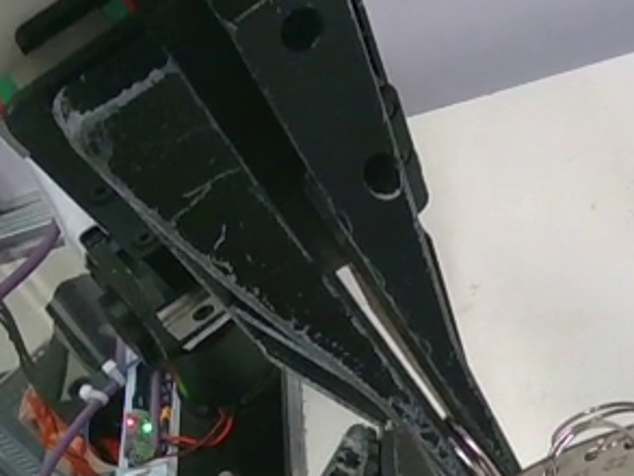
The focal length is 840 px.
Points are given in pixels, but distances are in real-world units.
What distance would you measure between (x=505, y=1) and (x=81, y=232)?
17.59 inches

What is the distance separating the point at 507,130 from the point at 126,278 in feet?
1.155

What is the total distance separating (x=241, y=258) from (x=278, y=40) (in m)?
0.041

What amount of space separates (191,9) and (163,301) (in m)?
0.312

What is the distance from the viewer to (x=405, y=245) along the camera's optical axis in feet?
0.564

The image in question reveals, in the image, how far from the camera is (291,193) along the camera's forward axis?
0.170m

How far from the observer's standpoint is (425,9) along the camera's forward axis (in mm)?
737

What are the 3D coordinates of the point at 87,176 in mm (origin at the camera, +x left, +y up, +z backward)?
(44, 11, -168)

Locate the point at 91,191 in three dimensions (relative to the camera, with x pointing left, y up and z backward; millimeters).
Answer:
(44, 9, -172)

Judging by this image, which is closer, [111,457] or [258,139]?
[258,139]

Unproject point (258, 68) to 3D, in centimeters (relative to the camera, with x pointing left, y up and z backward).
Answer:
(1.0, 2.9, -15.3)

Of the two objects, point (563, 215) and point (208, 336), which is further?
point (563, 215)

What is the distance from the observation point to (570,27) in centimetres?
75.0

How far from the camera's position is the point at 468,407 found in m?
0.177

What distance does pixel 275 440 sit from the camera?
0.502 metres

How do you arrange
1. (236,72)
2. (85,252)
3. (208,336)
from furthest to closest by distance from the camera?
1. (208,336)
2. (85,252)
3. (236,72)

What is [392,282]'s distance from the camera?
17.2 centimetres

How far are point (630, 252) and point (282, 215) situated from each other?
16.63 inches

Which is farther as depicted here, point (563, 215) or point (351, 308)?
point (563, 215)

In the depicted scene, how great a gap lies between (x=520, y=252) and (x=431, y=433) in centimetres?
40.7

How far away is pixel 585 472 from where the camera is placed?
17.9cm

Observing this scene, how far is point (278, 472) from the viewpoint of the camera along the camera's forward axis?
0.483m

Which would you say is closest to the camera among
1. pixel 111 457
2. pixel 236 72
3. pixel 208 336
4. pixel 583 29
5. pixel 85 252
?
pixel 236 72
